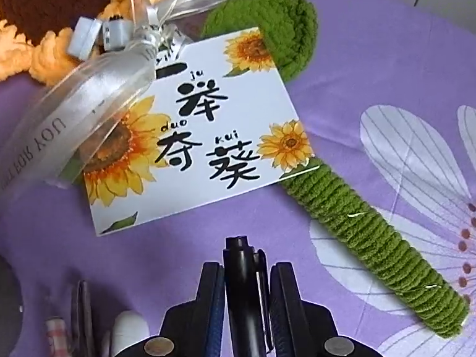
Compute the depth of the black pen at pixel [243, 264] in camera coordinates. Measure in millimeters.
116 millimeters.

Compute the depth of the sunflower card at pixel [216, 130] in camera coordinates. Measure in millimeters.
185 millimeters.

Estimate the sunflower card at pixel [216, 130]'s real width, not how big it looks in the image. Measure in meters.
0.102 meters wide.

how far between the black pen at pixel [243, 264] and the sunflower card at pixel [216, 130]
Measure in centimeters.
My estimate is 8.6 centimeters.

